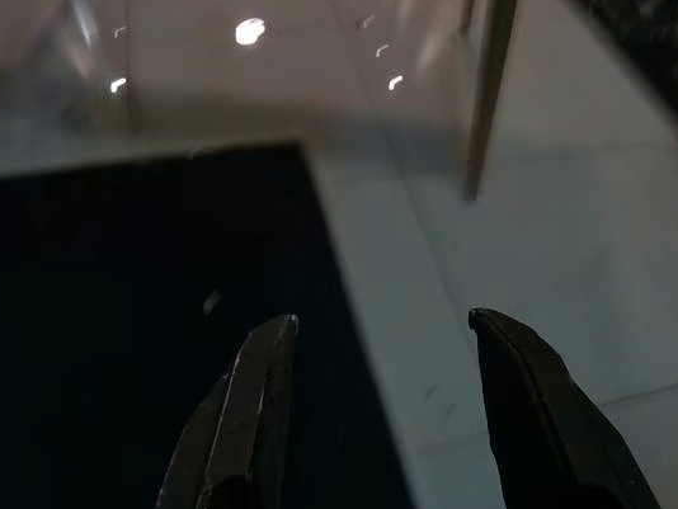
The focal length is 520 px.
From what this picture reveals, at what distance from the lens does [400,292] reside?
89.1 cm

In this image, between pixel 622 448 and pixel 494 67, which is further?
pixel 494 67

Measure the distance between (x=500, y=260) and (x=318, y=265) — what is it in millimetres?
333

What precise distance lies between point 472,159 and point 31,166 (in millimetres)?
833

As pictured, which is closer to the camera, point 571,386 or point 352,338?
point 571,386

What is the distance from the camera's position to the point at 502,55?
821 millimetres

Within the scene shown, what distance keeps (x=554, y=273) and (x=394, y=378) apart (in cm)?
36.1

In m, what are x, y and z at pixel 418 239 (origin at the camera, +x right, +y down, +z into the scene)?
(0.147, -0.028, 0.953)

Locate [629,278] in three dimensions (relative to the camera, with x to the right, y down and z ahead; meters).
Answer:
(0.528, 0.044, 0.929)

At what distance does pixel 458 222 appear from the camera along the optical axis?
0.979 m

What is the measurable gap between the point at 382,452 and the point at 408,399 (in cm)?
8.9

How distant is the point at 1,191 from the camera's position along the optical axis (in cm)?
93.9

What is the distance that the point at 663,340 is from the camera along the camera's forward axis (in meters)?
0.868

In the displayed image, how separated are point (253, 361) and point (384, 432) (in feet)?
2.407

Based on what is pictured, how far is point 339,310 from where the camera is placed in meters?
0.866

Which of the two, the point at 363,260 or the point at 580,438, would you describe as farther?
the point at 363,260

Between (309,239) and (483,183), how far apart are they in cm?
37.7

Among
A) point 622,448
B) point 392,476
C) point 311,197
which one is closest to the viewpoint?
point 622,448

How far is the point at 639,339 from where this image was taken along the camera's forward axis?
869 millimetres

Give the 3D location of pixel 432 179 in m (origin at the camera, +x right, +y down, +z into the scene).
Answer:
(0.188, -0.151, 1.038)

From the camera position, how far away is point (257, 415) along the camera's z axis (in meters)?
0.076

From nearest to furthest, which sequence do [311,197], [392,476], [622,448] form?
[622,448] < [392,476] < [311,197]

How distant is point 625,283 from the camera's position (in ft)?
3.025
